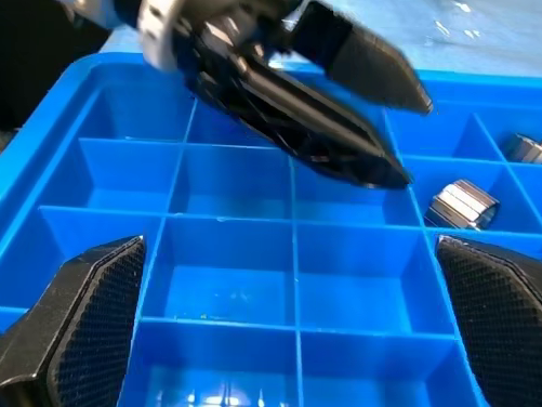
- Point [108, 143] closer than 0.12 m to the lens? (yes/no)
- No.
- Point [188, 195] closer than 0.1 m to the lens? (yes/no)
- No.
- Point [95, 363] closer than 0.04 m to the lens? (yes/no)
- No.
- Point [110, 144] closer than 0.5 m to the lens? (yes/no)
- Yes.
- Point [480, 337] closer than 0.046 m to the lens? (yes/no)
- No.
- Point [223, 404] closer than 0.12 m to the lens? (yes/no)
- No.
